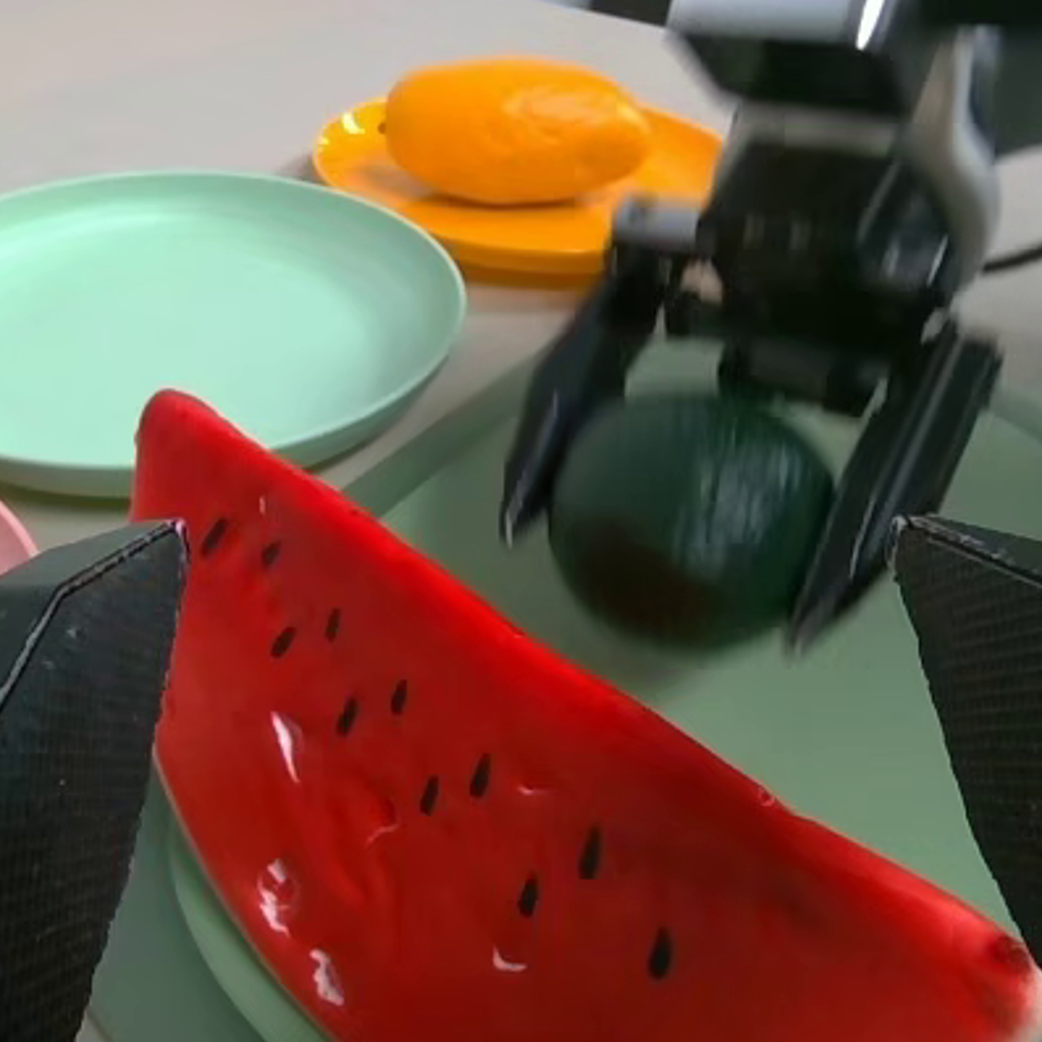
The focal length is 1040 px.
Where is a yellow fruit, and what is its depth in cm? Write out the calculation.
Location: (518, 127)
Opposite edges: (381, 132), (652, 132)
Apparent span = 652 - 381 = 271 px
Physical span ≈ 11.2 cm
Distance = focal length * physical span / apparent span = 1040 * 11.2 / 271 = 43.0 cm
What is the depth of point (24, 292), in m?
0.362
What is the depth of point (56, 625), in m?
0.073
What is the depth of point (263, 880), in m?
0.164
